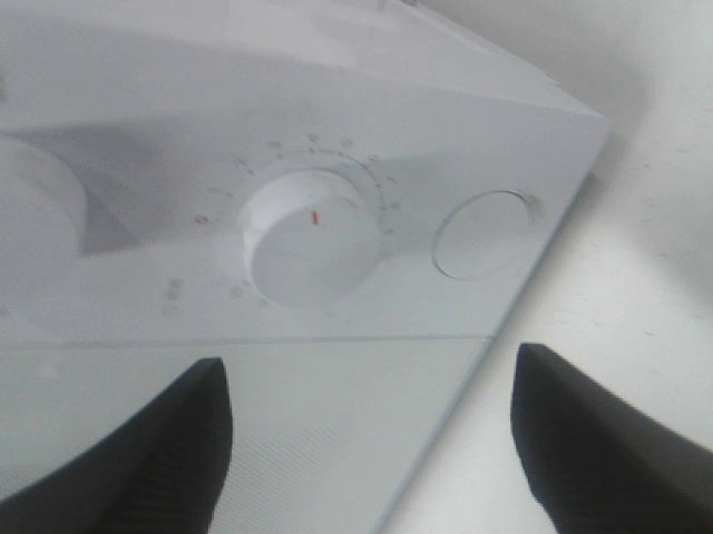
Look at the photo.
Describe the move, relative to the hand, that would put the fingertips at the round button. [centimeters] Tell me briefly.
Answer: It needs 4 cm to the right, 1 cm up and 7 cm forward.
